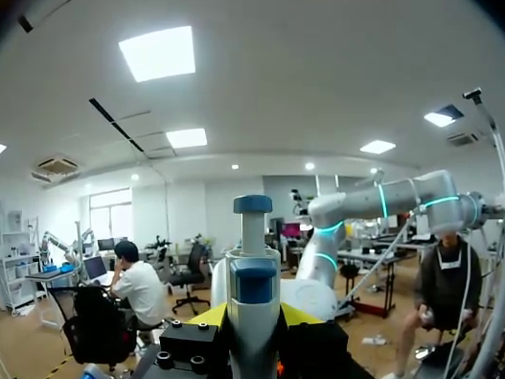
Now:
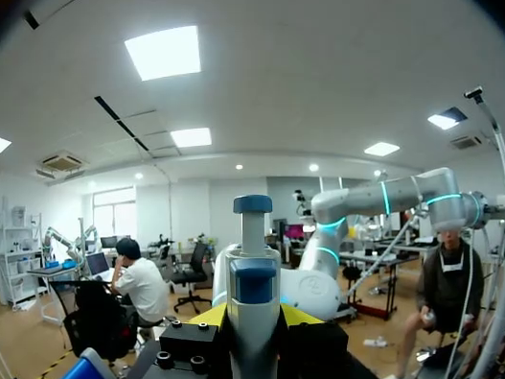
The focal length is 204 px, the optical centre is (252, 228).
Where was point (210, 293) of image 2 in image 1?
[208, 293]
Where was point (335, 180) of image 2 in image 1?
[332, 179]
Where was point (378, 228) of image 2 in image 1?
[376, 226]
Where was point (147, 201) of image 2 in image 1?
[143, 202]
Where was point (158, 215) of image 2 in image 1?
[154, 216]
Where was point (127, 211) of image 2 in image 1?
[124, 213]
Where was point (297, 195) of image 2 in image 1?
[293, 194]
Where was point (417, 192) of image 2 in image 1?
[415, 195]
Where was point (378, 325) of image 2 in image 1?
[376, 323]
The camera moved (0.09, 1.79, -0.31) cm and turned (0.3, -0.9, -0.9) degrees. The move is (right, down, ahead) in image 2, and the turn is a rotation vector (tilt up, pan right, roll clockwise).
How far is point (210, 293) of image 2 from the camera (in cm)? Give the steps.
In image 1: (208, 293)
Lens distortion: small
Corrected for the turn = (208, 293) rotated by (-0.3, 0.9, 0.9) degrees = (210, 293)
Shift in x = 210 - 210 = 0 px, too small to triangulate
Estimated depth ≈ 348.9 cm
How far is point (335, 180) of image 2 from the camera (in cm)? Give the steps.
In image 1: (332, 179)
Lens distortion: too large to triangulate
Estimated depth ≈ 586.6 cm
